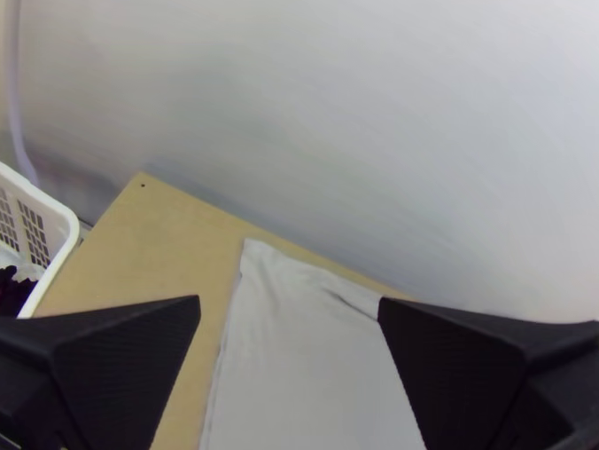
* **farther from camera (the spot at x=157, y=208 vs the spot at x=284, y=415):** The spot at x=157, y=208.
* **the spot at x=418, y=319 camera range:** 8.3 centimetres.
* **the spot at x=207, y=225 range from camera:** 48.0 centimetres.
* **the spot at x=405, y=338 depth estimate:** 8.9 centimetres.
* **the spot at x=313, y=232 distance to camera:** 61.4 centimetres.
* **the spot at x=117, y=115 distance from viewpoint:** 47.2 centimetres.
